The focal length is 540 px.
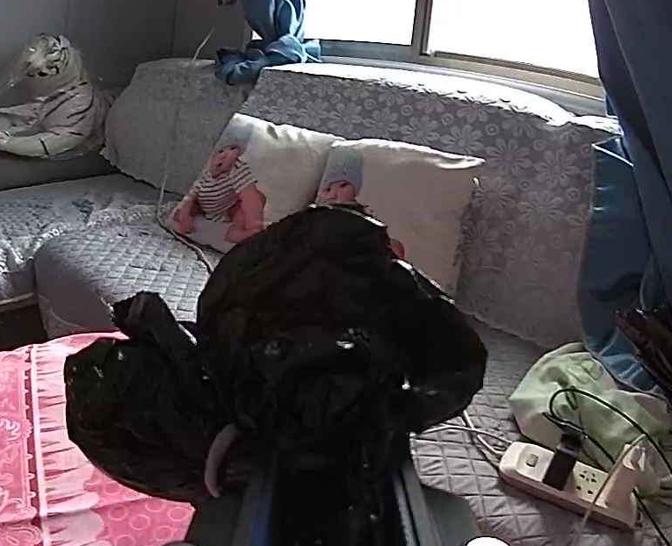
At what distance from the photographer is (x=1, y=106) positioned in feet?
5.683

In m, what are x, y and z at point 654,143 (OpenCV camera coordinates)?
(0.590, -0.252, 0.860)

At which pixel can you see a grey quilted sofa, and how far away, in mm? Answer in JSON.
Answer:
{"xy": [119, 259], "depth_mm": 1200}

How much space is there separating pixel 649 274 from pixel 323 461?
0.923 m

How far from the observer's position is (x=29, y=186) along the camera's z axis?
182.9cm

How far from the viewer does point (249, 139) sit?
142.7 centimetres

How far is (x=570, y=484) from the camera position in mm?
598

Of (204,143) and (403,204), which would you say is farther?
(204,143)

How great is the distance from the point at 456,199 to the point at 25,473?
94.4 centimetres

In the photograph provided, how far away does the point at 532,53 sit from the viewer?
5.164 ft

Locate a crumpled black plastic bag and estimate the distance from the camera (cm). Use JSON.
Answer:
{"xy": [292, 373], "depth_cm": 10.9}

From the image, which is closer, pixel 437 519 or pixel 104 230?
pixel 437 519

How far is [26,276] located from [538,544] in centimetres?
133.8

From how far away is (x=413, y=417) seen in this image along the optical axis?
113 mm

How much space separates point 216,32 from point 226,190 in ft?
3.896

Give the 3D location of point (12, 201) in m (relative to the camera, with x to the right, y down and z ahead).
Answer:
(-1.115, -0.270, 1.625)

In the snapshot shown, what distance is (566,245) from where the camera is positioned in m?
1.043

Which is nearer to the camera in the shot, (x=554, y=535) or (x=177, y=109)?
(x=554, y=535)

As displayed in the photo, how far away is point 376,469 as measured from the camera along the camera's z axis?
101 millimetres
